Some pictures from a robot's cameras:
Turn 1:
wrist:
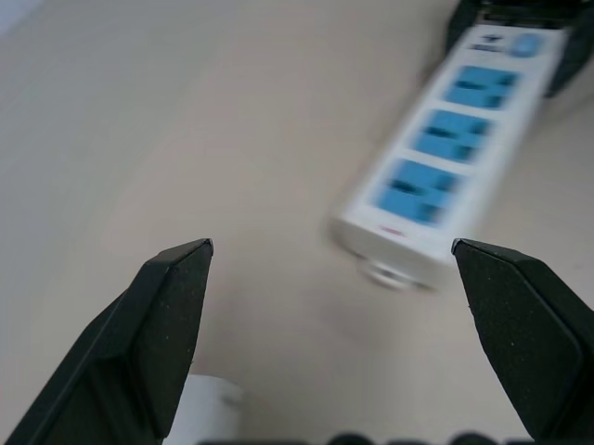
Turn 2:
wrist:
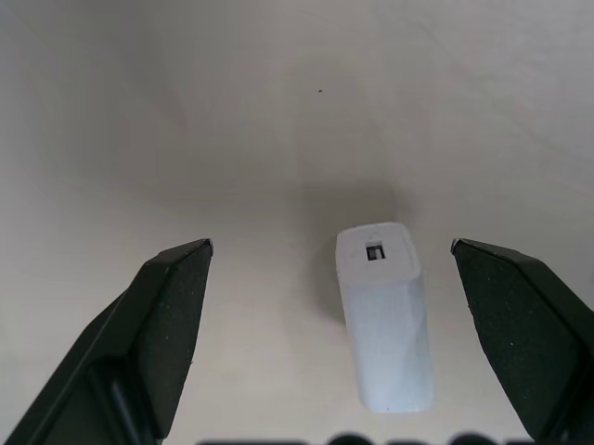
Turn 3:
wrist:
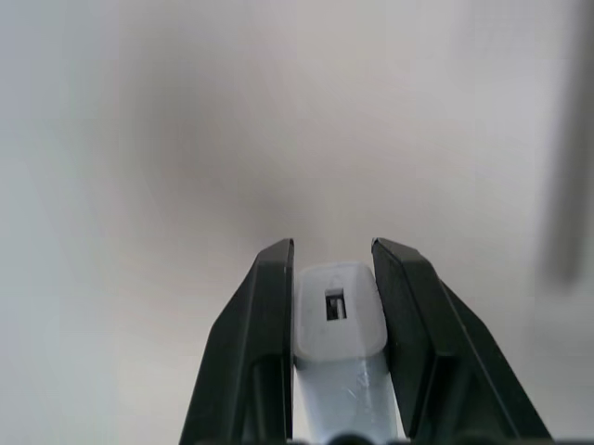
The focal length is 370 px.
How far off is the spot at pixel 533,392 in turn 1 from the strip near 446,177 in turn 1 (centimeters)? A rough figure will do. 13 cm.
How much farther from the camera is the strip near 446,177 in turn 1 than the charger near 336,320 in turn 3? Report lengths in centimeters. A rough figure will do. 11 cm.
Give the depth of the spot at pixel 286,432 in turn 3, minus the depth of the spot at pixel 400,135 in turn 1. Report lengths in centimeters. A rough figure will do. -14 cm.
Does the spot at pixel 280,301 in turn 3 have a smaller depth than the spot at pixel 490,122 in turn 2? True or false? True.
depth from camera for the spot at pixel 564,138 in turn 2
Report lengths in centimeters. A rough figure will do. 11 cm.
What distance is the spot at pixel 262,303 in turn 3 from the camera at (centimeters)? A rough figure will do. 7 cm.
